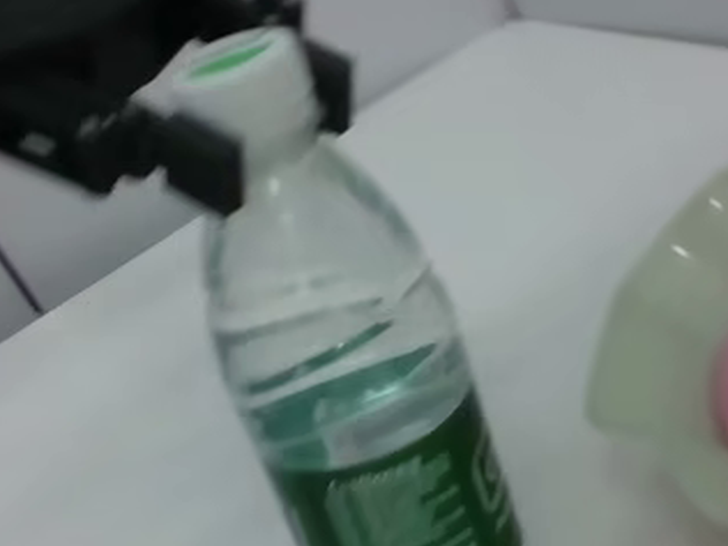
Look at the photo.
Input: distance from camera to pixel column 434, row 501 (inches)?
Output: 13.7 inches
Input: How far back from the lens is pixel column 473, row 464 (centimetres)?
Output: 35.4 centimetres
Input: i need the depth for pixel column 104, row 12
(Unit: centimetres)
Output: 35.4 centimetres
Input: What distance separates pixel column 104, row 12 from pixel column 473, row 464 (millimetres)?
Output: 146 millimetres
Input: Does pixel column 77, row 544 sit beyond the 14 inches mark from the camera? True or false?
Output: true
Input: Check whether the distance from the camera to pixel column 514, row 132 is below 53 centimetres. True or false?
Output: false
